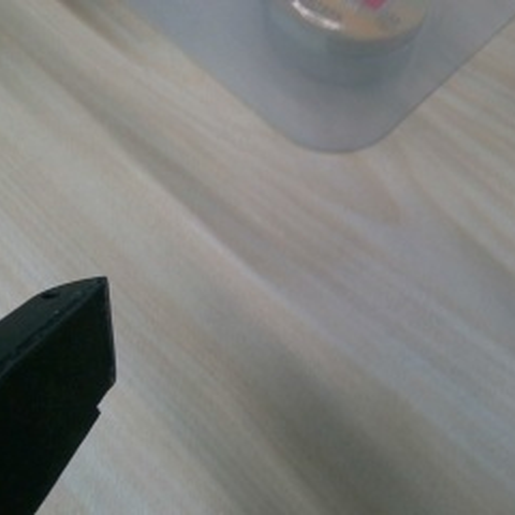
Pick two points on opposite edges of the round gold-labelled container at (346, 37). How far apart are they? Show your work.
Real size: about 5.5 cm
Edges: (275, 42), (410, 42)
Apparent size = 410 - 275 = 135 px
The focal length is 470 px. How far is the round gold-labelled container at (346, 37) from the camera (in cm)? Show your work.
Distance from the camera = focal length * real size / apparent size = 470 * 5.5 / 135 = 19.1 cm
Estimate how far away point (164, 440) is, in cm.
13.8
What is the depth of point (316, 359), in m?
0.15
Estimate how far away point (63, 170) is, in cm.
16.8
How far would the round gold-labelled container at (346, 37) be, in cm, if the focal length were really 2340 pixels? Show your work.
Distance from the camera = focal length * real size / apparent size = 2340 * 5.5 / 135 = 95.3 cm
